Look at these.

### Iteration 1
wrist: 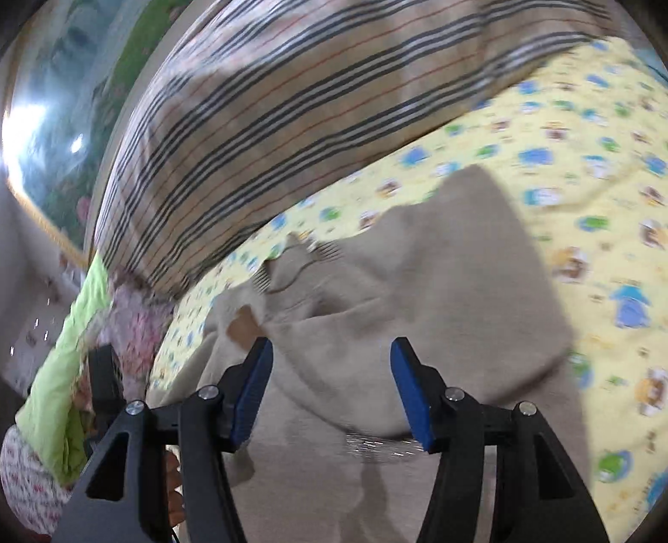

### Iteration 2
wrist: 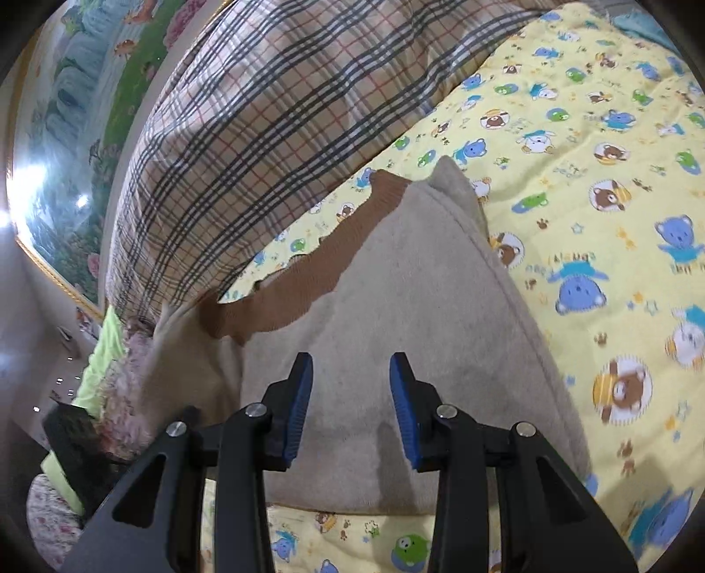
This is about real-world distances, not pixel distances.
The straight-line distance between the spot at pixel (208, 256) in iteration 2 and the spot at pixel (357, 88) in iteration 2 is 414 millimeters.

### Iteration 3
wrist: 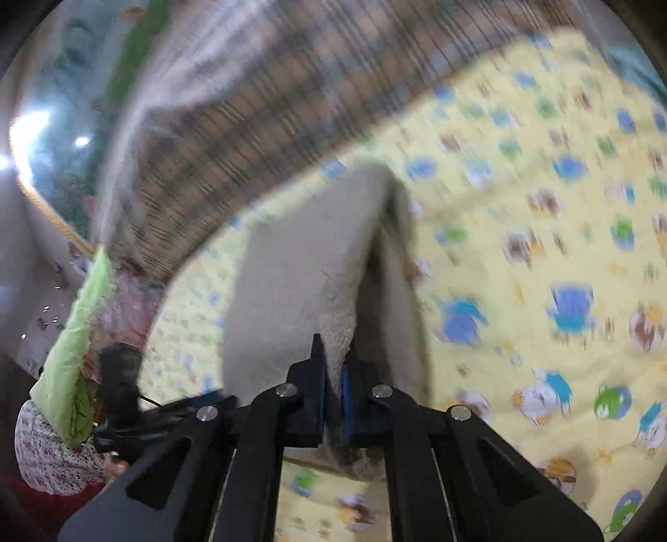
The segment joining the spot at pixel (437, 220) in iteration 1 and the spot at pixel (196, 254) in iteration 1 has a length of 507 millimeters.
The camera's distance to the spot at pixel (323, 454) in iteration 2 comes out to 168 millimeters.
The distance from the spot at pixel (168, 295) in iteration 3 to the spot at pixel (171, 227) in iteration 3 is 247 millimeters.
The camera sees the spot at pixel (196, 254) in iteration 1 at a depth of 534 millimeters.
